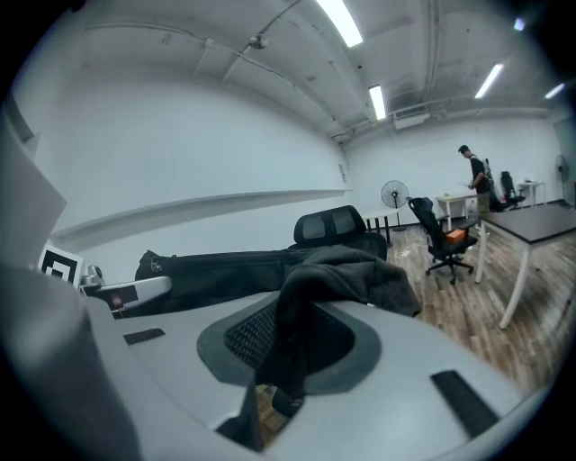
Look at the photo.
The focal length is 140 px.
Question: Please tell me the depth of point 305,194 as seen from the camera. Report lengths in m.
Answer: 2.21 m

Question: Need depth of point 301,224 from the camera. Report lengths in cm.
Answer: 70 cm

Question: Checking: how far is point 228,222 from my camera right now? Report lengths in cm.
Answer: 124 cm

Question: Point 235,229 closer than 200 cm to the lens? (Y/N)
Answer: Y

